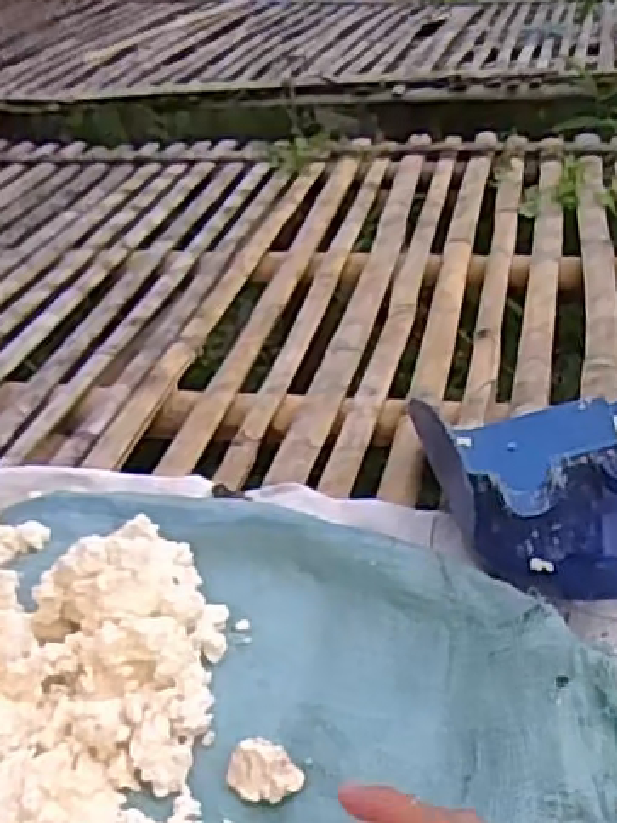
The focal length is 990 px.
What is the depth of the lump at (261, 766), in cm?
71.6
